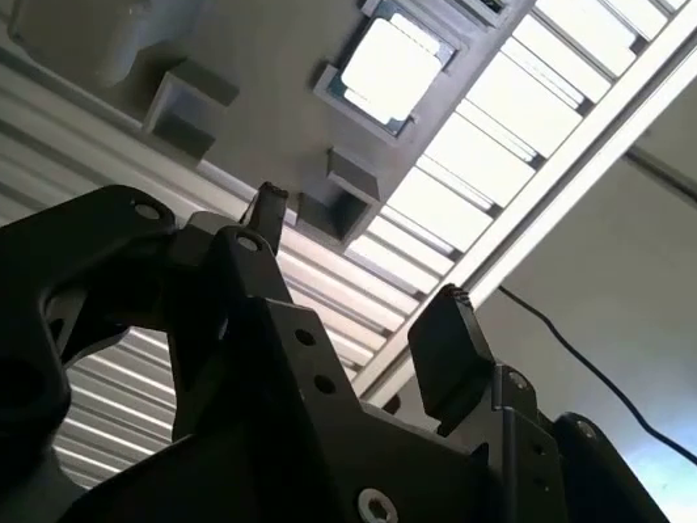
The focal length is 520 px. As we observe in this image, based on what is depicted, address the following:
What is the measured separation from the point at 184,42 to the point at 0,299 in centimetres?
24.6

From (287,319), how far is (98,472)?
1.535ft

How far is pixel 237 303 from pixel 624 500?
0.257 feet

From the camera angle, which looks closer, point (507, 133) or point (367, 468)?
point (367, 468)

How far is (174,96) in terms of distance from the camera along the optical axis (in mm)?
276

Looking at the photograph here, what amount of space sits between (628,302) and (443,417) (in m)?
1.449

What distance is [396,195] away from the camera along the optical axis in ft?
1.085

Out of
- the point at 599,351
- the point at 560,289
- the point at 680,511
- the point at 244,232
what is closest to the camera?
the point at 244,232

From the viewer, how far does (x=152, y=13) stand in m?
0.156

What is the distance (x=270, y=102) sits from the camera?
0.294 m

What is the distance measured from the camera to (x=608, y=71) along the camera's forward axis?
0.297m

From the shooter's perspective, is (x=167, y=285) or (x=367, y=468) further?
(x=167, y=285)

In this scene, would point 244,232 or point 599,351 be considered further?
point 599,351

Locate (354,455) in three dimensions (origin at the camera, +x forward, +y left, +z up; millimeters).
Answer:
(67, -1, -25)

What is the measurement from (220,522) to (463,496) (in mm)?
38

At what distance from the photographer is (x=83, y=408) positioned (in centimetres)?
42.1

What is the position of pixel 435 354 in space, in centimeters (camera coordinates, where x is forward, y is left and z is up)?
(14.3, -2.4, -2.6)

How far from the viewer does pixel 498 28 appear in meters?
0.256

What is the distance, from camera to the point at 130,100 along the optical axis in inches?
11.54

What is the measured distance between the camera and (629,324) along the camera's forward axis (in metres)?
1.421

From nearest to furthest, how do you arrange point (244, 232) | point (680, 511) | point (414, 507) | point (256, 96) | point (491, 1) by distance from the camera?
1. point (414, 507)
2. point (244, 232)
3. point (491, 1)
4. point (256, 96)
5. point (680, 511)

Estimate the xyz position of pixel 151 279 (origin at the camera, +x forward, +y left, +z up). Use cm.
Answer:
(10.0, 3.8, -0.4)

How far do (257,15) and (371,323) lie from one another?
217mm
